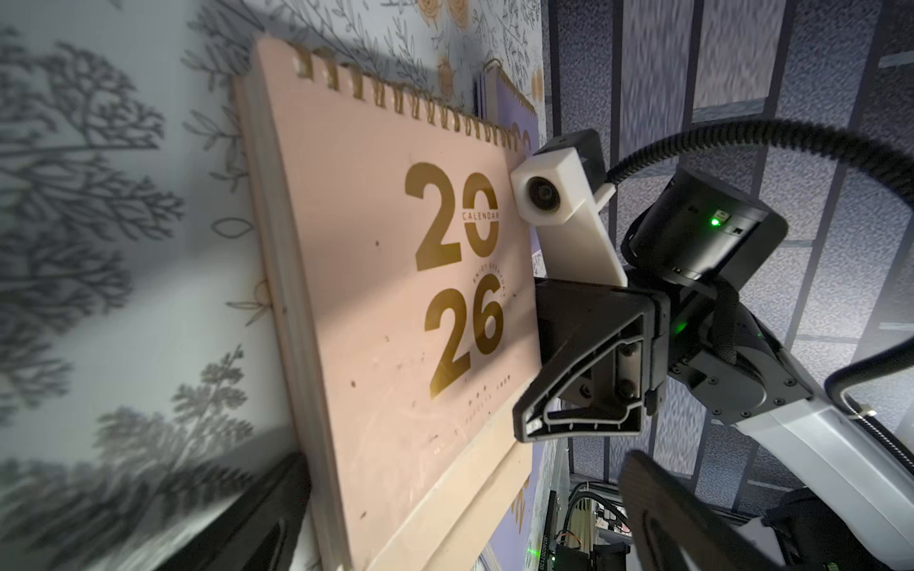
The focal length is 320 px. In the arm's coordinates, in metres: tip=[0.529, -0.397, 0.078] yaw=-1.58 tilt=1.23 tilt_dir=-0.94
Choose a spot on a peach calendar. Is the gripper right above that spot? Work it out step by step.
Peach calendar: at (376, 444)
Spot straight below the gripper: (396, 453)
Gap right in the picture ≈ -0.009 m
Gap up in the picture ≈ 0.005 m
Picture right, in the arm's axes = (cos(yaw), sin(yaw)) = (cos(-1.58), sin(-1.58)) = (-0.009, -1.000)
Picture up, in the arm's axes = (-sin(yaw), cos(yaw)) = (1.000, -0.009)
Move = gap right × picture right + gap up × picture up = -0.009 × (-0.009, -1.000) + 0.005 × (1.000, -0.009) = (0.005, 0.009) m
New position = tip + move = (0.529, -0.397) + (0.005, 0.009) = (0.534, -0.388) m
Length of the move = √(0.005² + 0.009²) = 0.010 m
Lined up (within 0.02 m)? 0.010 < 0.02, so yes
